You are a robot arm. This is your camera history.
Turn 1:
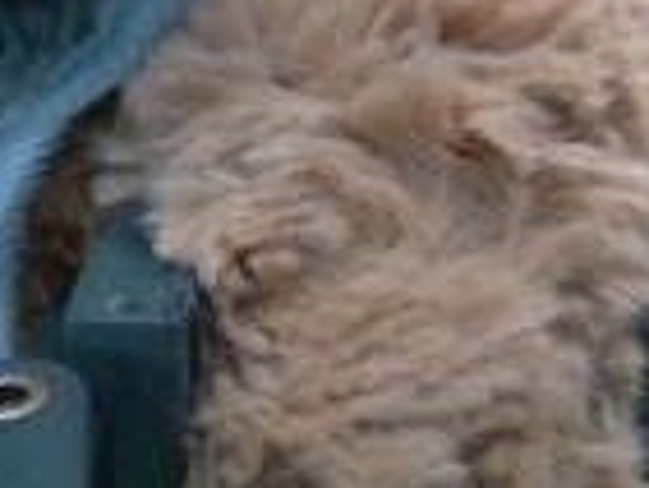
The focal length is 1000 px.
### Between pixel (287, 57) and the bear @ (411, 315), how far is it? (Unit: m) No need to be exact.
0.02 m

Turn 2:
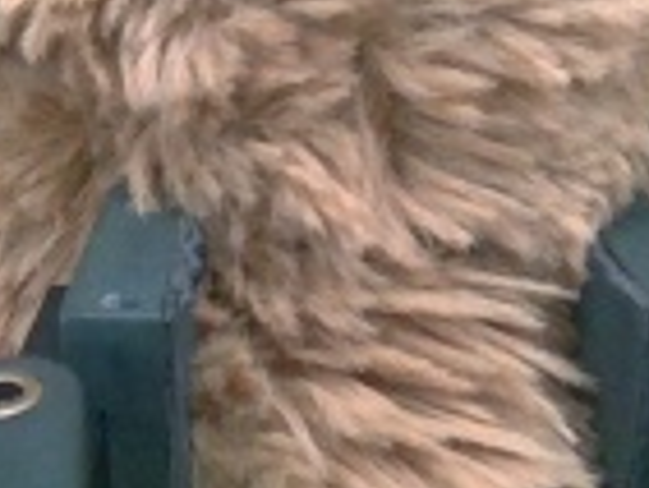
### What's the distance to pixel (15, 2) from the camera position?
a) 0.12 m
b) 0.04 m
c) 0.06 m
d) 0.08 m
d)

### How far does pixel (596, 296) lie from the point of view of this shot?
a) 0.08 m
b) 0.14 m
a)

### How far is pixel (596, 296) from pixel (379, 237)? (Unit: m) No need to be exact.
0.02 m

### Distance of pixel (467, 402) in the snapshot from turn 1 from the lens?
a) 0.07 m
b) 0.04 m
a)

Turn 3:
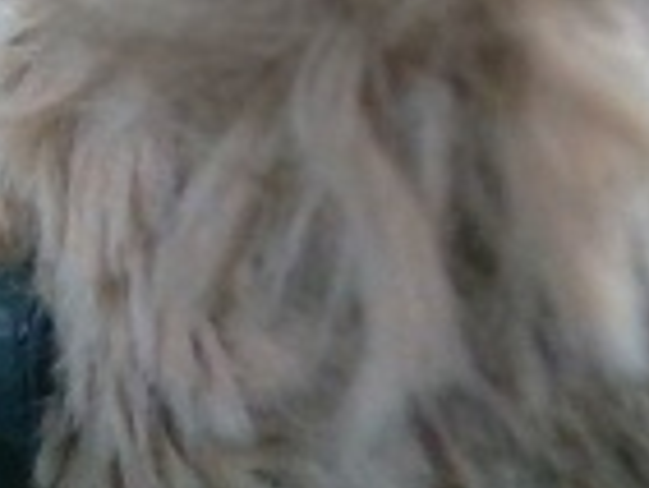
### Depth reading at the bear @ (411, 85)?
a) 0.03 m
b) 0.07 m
b)

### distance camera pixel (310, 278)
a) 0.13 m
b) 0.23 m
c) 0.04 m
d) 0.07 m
d)

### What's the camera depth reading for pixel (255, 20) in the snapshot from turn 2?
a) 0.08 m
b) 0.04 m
a)

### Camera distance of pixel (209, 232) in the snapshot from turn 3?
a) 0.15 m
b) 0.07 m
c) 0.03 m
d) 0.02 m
b)

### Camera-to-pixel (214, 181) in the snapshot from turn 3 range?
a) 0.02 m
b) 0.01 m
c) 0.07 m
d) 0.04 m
c)

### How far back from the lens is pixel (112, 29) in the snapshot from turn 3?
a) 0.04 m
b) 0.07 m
b)

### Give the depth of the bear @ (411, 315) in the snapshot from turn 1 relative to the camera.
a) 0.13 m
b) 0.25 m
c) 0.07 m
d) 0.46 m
c)

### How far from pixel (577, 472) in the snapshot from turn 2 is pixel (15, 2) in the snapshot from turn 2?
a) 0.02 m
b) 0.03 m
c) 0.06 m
c)

